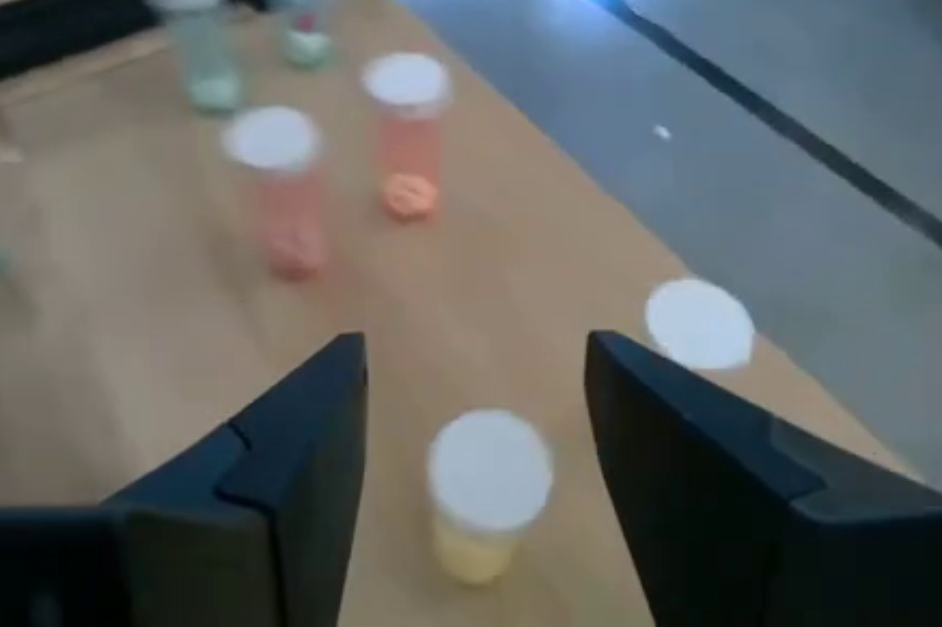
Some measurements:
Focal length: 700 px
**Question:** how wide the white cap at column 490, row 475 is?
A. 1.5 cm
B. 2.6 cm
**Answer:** B

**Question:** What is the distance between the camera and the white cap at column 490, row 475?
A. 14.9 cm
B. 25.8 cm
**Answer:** A

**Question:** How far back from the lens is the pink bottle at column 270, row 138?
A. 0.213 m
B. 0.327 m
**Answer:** A

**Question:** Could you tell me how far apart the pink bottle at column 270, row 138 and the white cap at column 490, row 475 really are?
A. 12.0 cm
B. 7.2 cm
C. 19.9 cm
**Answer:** A

